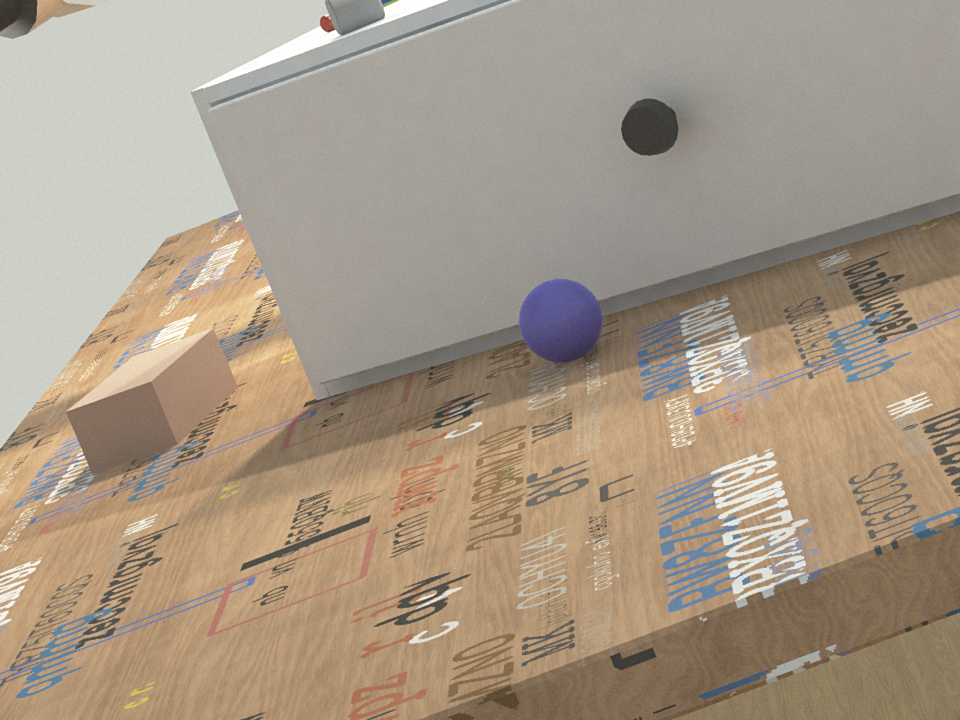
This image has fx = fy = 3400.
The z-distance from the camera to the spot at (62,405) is 7 feet.
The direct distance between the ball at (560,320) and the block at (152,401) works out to 1 foot.
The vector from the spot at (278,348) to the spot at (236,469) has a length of 1 foot.
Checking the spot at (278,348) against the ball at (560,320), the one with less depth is the ball at (560,320).
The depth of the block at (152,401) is 6 feet.
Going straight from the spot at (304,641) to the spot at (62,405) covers 3 feet.
